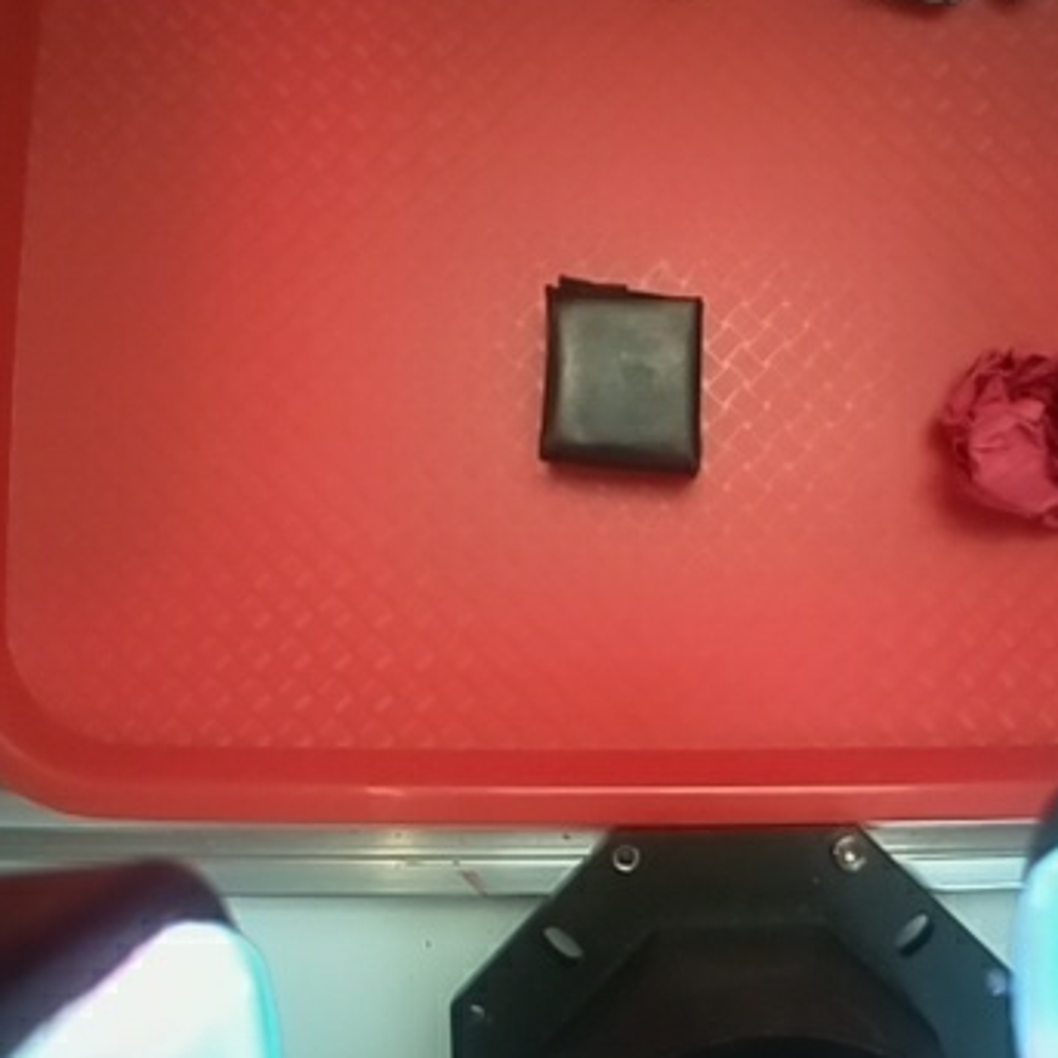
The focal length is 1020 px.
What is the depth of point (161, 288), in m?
0.28
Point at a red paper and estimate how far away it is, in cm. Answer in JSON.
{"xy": [1034, 424], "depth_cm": 25.2}
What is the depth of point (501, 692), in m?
0.28
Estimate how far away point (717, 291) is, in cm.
28.9
